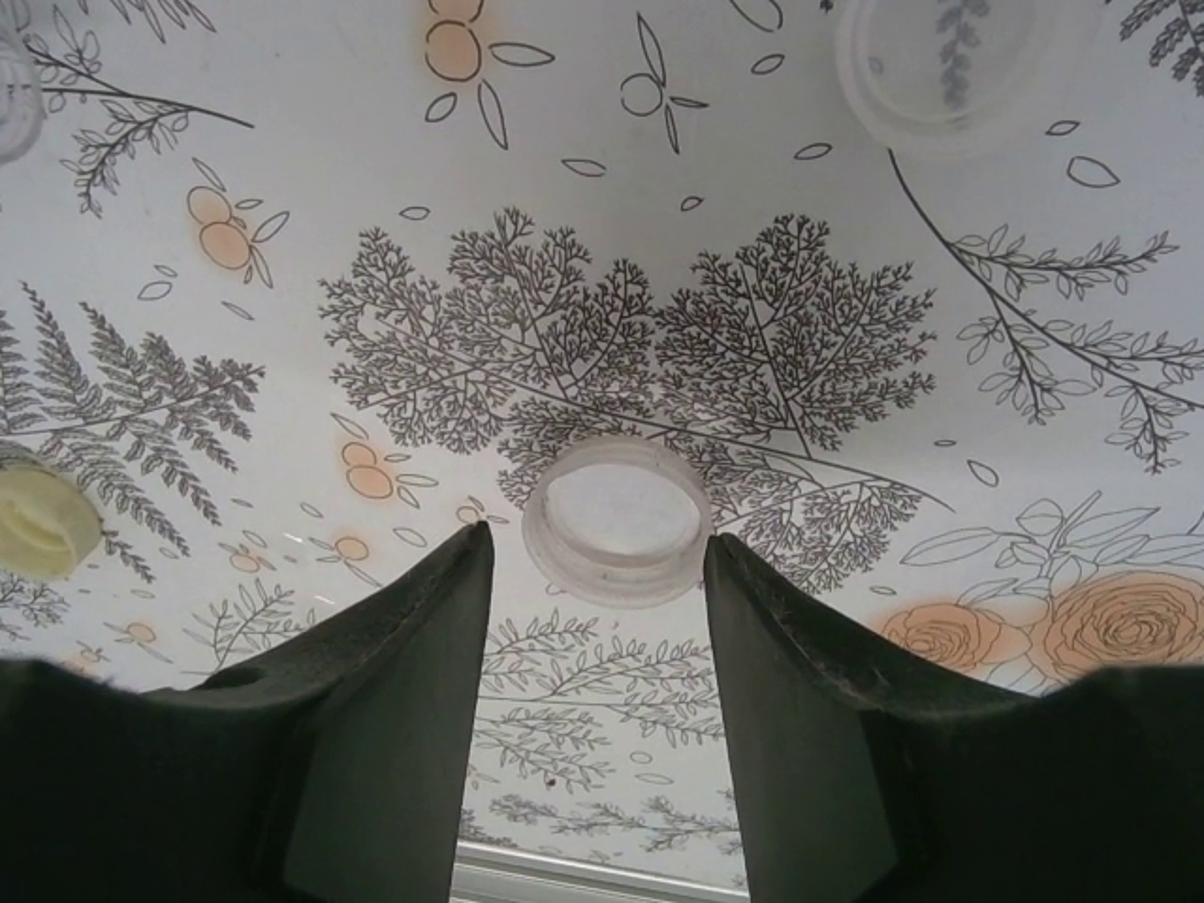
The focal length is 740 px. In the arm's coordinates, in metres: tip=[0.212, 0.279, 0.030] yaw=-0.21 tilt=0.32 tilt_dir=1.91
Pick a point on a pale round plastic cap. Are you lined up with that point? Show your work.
Pale round plastic cap: pixel (617, 512)
Spot straight below the gripper: (612, 489)
Error right in the picture ≈ 0.001 m
Error up in the picture ≈ -0.006 m
Picture right, in the arm's axes = (cos(yaw), sin(yaw)) = (cos(-0.21), sin(-0.21)) = (0.978, -0.208)
Picture up, in the arm's axes = (-sin(yaw), cos(yaw)) = (0.208, 0.978)
Move = error right × picture right + error up × picture up = 0.001 × (0.978, -0.208) + (-0.006) × (0.208, 0.978) = (0.000, -0.006) m
New position = tip + move = (0.212, 0.279) + (0.000, -0.006) = (0.212, 0.273) m
Length of the move = √(0.000² + (-0.006)²) = 0.006 m
Lined up (within 0.02 m)? 0.006 < 0.02, so yes
